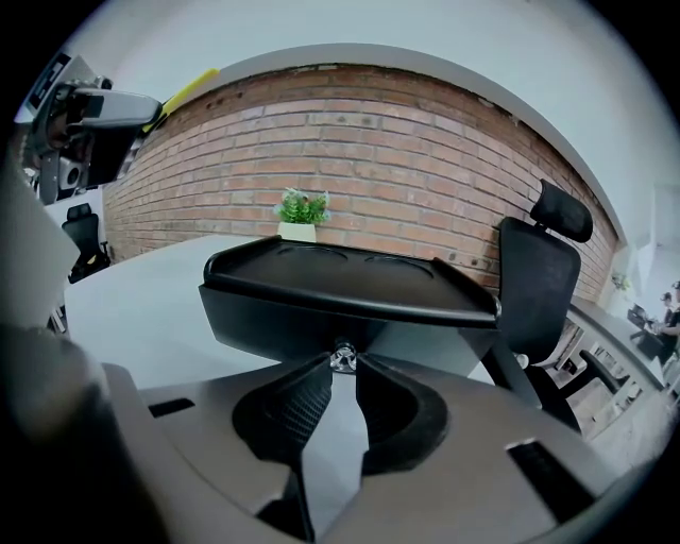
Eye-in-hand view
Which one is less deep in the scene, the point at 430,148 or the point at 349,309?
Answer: the point at 349,309
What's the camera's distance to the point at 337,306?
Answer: 0.114 m
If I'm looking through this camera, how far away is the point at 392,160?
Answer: 0.464 m
